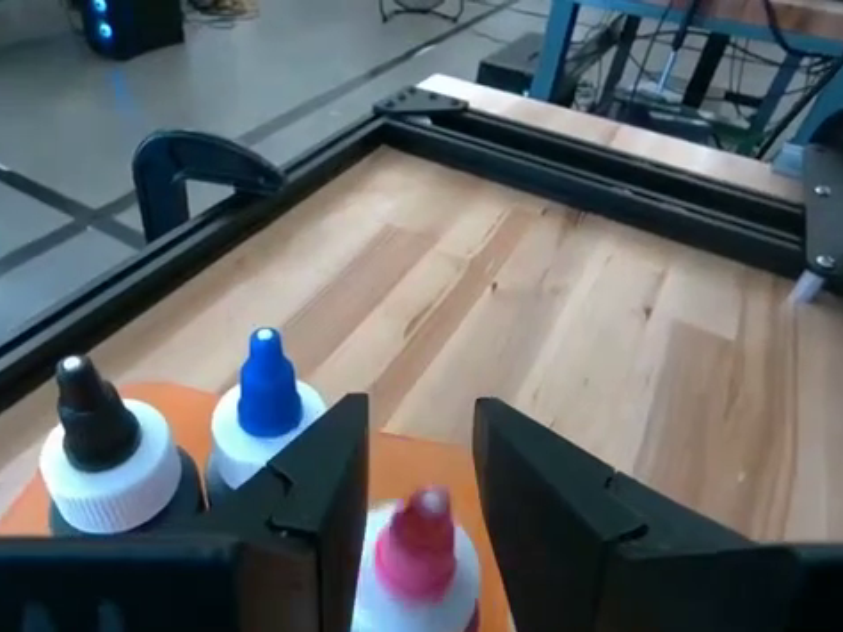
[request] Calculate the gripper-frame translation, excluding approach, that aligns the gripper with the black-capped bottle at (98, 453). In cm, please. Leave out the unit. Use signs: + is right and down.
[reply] -7.2, +1.4
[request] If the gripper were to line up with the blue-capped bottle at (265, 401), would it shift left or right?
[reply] left
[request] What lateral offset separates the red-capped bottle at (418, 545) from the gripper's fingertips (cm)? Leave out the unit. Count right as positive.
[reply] -0.3
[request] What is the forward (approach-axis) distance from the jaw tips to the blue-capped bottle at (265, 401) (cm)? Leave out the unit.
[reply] 1.9
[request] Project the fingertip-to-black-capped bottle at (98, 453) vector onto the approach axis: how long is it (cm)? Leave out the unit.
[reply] 1.2
